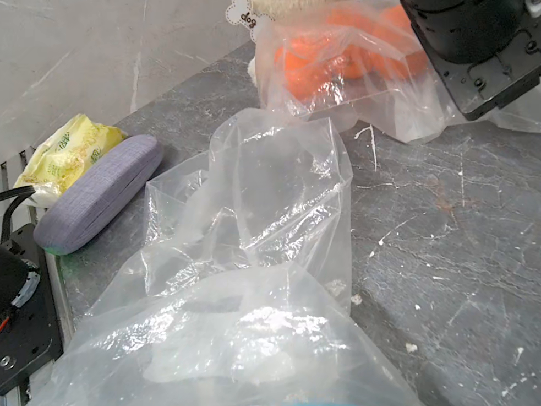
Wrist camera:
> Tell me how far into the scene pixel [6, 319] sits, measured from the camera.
Roughly 37.4 centimeters.
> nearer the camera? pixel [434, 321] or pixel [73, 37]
Pixel [434, 321] sits closer.
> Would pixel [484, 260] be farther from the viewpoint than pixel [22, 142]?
no
